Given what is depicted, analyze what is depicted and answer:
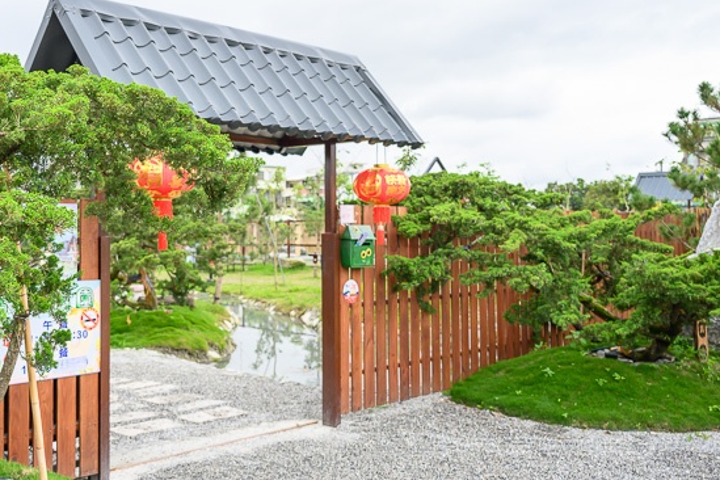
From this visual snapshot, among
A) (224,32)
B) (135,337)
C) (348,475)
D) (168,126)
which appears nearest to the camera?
(168,126)

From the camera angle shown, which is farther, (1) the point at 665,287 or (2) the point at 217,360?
(2) the point at 217,360

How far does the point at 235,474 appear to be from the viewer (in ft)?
15.2

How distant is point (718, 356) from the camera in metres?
7.50

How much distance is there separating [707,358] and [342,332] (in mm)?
3519

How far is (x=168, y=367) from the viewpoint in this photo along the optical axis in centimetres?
847

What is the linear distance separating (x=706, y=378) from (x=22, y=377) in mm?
6064

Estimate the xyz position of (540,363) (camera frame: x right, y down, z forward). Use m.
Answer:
(1.84, 1.29, 7.58)

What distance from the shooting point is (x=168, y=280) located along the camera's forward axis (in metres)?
14.1

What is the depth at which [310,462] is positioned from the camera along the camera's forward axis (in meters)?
5.00

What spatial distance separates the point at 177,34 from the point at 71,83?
3244mm

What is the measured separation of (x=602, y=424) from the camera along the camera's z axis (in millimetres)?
6335

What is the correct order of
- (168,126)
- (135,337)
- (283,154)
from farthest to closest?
(135,337) > (283,154) > (168,126)

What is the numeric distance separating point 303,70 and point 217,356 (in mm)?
6605

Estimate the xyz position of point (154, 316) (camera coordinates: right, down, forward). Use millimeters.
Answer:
(-3690, 1378, 11594)

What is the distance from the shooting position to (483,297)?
25.8ft

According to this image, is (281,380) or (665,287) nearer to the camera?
(665,287)

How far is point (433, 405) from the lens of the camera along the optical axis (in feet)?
22.4

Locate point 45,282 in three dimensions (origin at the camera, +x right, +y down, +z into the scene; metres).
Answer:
(-1.19, 0.16, 2.38)

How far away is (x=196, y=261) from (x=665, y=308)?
840 cm

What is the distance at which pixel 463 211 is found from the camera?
265 inches

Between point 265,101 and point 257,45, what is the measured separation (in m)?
1.01

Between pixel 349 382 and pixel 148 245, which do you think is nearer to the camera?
pixel 349 382
